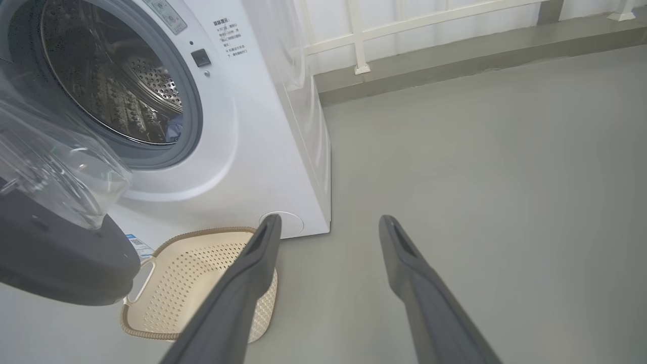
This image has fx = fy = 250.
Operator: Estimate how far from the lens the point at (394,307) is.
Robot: 50.3 centimeters
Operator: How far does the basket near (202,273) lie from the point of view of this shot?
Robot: 67.6 centimeters
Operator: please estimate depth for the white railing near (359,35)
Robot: 111.0 centimeters
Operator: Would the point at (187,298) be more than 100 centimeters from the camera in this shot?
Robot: nope
